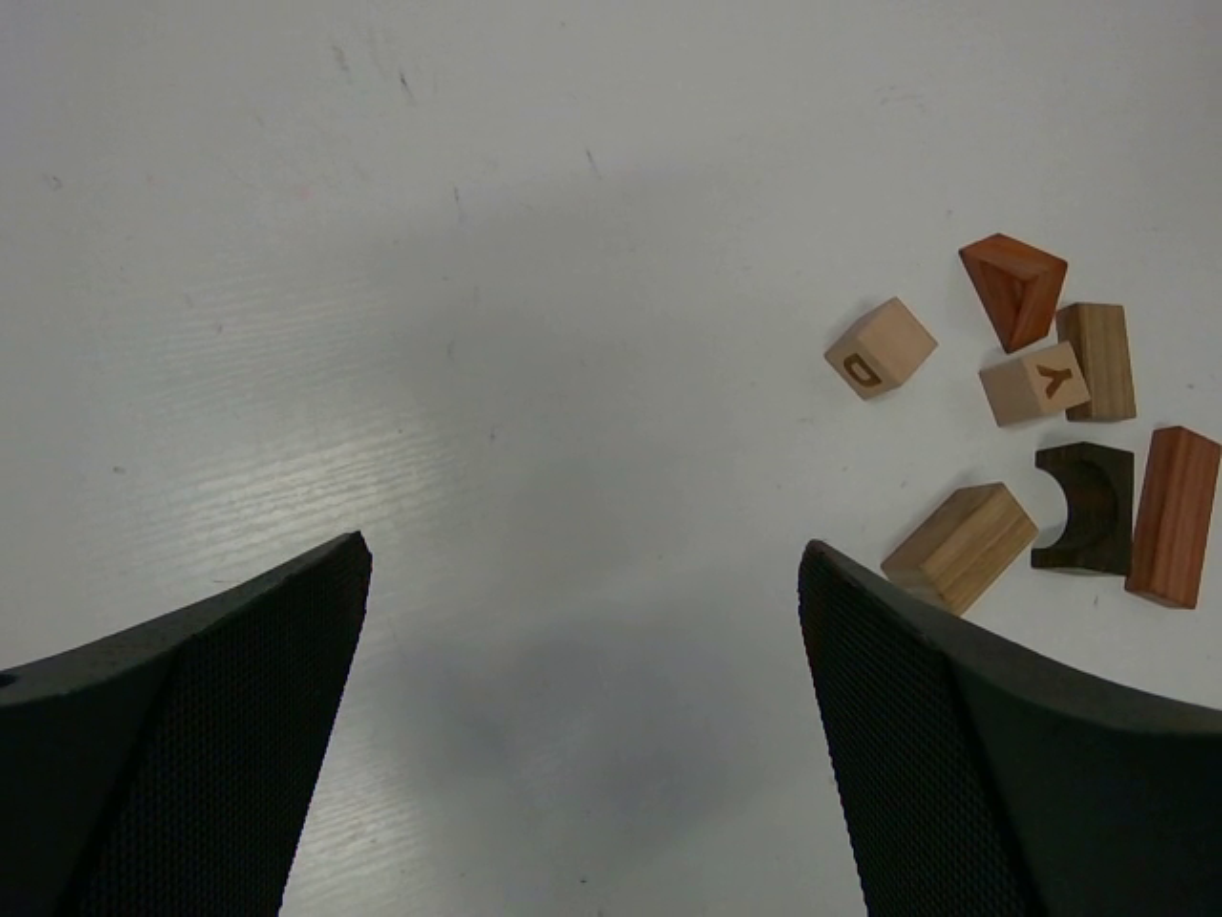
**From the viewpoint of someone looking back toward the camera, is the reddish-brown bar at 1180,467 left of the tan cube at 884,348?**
Yes.

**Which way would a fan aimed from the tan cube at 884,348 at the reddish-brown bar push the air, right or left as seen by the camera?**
Right.

